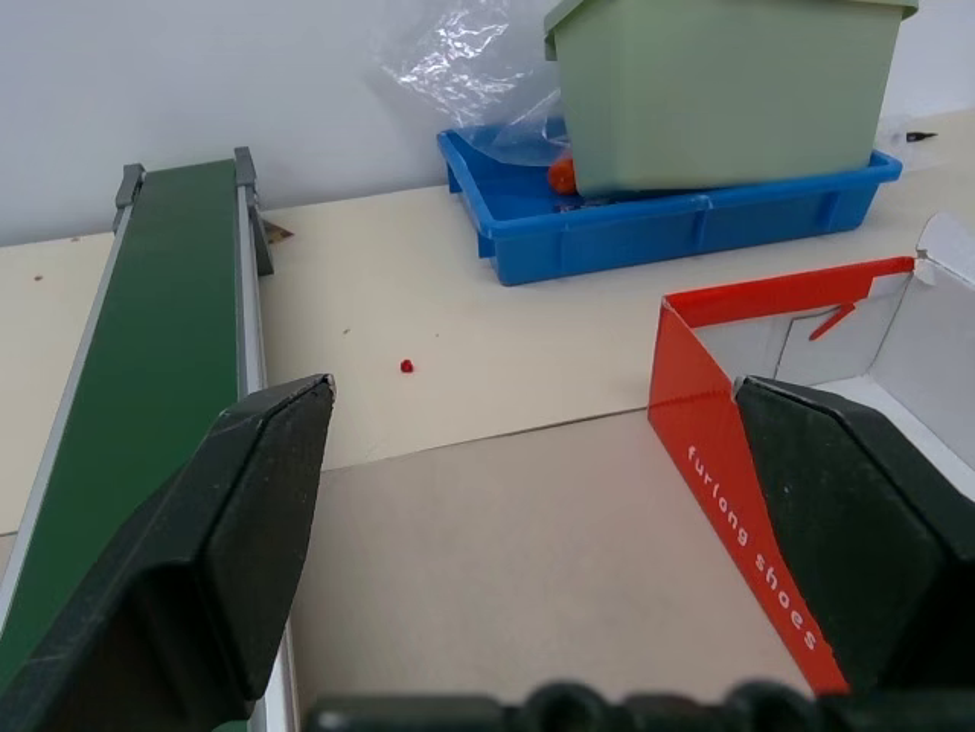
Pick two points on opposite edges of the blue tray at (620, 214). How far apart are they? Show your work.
Real size ~ 33.9 cm
Edge pixels: (466, 207), (856, 225)
Size in the image = sqrt((856 - 466)**2 + (225 - 207)**2) = 390 px
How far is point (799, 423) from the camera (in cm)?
8.3
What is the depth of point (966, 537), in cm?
5.9
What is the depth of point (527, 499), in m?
0.313
